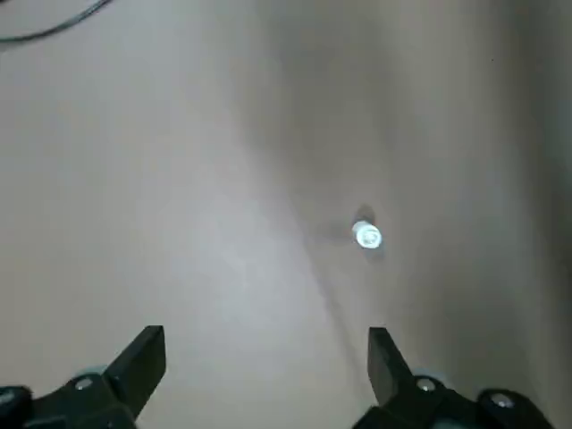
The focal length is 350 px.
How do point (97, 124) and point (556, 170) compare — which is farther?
point (556, 170)

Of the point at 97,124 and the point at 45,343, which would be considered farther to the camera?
the point at 45,343

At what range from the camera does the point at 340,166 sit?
0.525 m

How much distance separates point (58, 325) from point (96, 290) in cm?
8.4

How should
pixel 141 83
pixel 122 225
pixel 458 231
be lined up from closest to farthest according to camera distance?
1. pixel 141 83
2. pixel 122 225
3. pixel 458 231

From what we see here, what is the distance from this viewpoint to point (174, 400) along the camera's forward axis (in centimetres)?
57.1

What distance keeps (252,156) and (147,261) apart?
226 millimetres

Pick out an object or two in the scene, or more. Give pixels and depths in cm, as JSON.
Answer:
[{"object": "tiny white container", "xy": [367, 236], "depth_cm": 49.2}]

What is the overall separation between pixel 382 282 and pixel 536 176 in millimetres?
297

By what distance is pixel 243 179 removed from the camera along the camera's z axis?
0.519m

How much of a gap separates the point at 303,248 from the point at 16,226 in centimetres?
42.9

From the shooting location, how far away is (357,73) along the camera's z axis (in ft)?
1.654

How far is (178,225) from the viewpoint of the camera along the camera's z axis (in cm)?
52.4

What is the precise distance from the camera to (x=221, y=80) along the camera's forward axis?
494mm

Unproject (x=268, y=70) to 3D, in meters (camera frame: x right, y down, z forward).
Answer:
(-0.027, -0.214, 0.495)

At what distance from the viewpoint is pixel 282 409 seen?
587 millimetres

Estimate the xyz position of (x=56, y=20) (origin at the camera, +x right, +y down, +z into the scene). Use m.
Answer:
(-0.313, -0.271, 0.467)

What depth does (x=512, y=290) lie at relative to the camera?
57.7 cm
